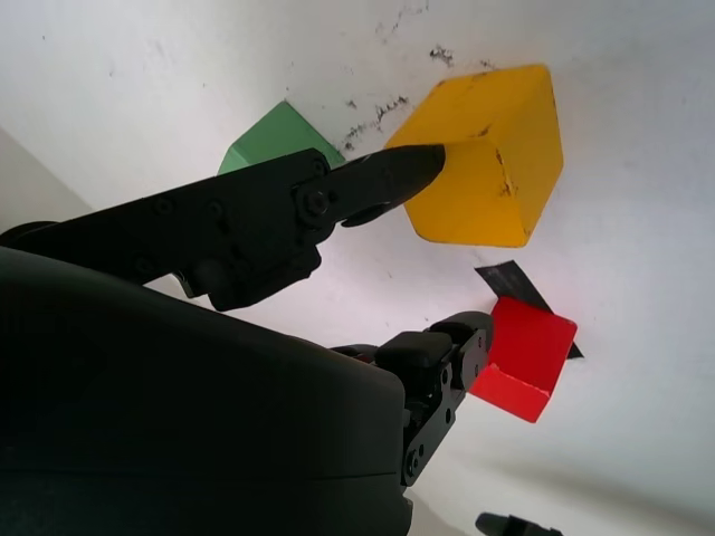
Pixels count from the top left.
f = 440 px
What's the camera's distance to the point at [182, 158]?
0.356 m
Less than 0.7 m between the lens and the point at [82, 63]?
yes
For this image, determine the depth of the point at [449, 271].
0.279 m
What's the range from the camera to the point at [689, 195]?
0.165 m
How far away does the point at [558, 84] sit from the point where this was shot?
0.162 m
